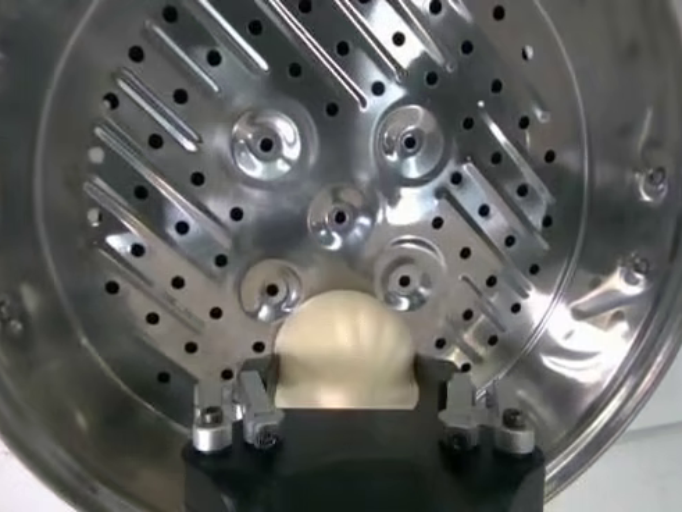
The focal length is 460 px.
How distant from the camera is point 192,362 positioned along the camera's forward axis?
0.239 m

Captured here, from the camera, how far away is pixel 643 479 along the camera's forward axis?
0.454 meters

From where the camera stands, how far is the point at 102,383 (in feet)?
0.670

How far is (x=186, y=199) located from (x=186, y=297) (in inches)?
1.90

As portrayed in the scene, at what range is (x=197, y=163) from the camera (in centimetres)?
21.1

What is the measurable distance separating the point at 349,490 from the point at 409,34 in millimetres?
196

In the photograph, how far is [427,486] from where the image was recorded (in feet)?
0.418

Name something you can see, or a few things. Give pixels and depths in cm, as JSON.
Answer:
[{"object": "baozi", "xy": [345, 351], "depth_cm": 22.8}, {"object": "perforated floor", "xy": [321, 209], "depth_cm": 22.8}]

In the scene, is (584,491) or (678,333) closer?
(678,333)

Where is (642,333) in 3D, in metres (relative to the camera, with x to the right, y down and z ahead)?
(0.140, 0.036, 0.214)

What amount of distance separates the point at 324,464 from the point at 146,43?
18.2 centimetres

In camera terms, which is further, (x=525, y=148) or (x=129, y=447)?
(x=525, y=148)

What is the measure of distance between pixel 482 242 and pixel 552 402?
0.090m

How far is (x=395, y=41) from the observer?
218 mm

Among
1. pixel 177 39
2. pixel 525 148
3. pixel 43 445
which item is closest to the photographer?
pixel 43 445

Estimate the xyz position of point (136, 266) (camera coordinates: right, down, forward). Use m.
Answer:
(-0.098, 0.005, 0.215)

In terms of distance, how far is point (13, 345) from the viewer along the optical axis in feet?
0.537

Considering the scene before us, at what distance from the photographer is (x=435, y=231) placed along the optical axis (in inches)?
9.59
